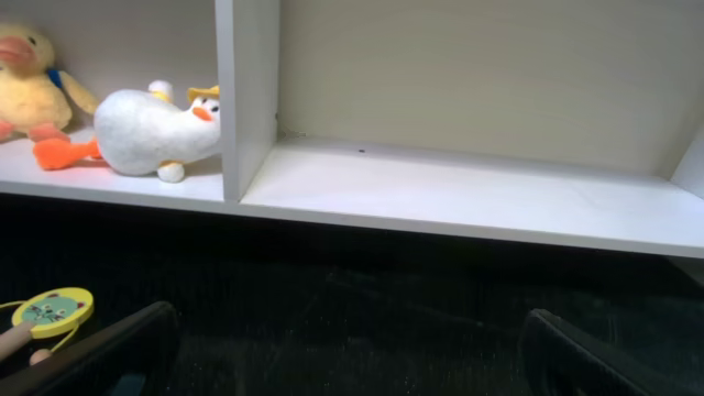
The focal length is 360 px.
Range to the white shelf at pixel (462, 193)?
[A] 56 cm [B] 37 cm
Answer: B
Which is nearer to us in this shot, the spot at pixel (658, 294) or the spot at pixel (439, 361)?
[A] the spot at pixel (658, 294) [B] the spot at pixel (439, 361)
Answer: B
How far from the camera would you say the spot at pixel (625, 348) is?
[A] 33 cm [B] 17 cm [C] 9 cm
Answer: A
How far is the spot at pixel (131, 125) from me, looking through this camera?
[A] 138 cm [B] 64 cm [C] 29 cm
Answer: C
Between the spot at pixel (267, 264) and the spot at pixel (131, 125), how far is it?
[A] 9 cm [B] 18 cm [C] 2 cm [D] 5 cm
Answer: B
How far away does the spot at pixel (74, 37) sit from the point where this was shot?
[A] 39 cm [B] 85 cm [C] 8 cm [D] 18 cm
Answer: A
